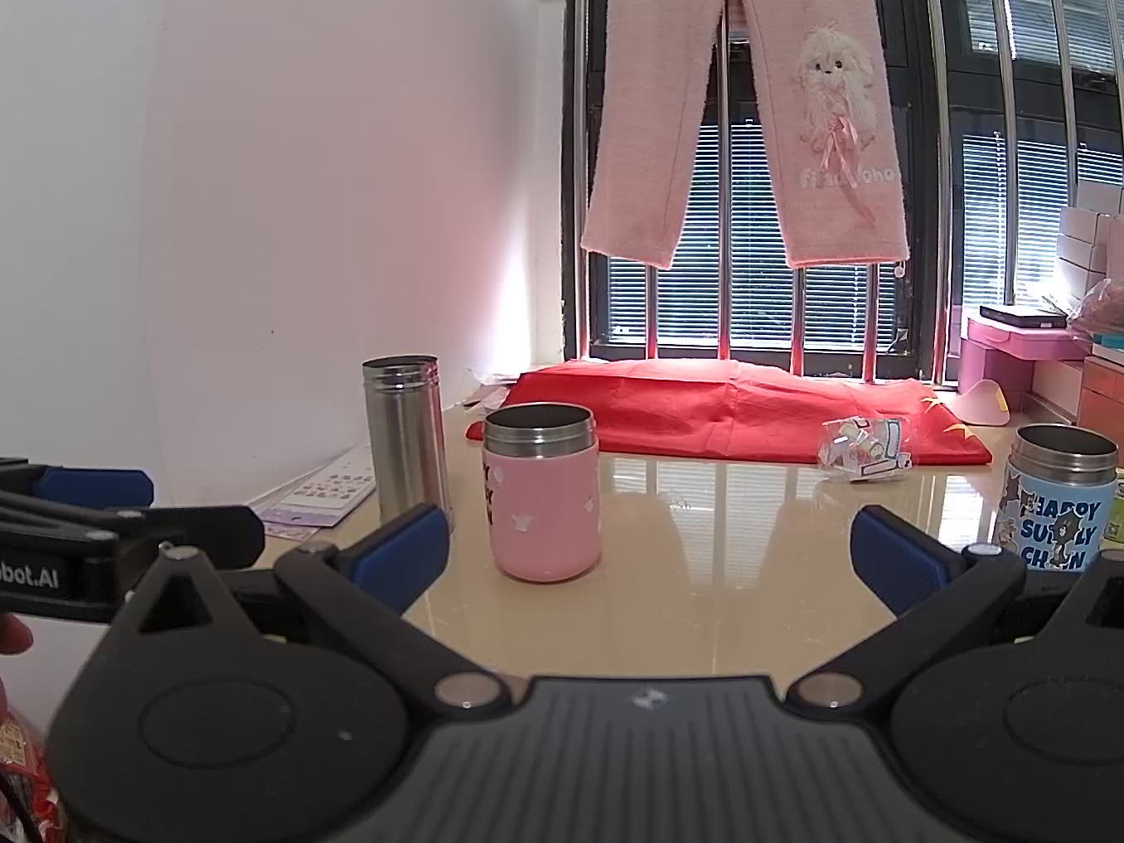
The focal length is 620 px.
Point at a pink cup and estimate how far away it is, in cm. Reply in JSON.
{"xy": [541, 452], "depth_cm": 39.2}
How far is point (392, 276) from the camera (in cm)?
77.9
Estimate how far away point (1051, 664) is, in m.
0.052
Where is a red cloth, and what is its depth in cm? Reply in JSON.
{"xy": [725, 410], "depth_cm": 82.8}
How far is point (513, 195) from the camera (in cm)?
113.8
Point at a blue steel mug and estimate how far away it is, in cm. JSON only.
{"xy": [1057, 496], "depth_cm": 31.4}
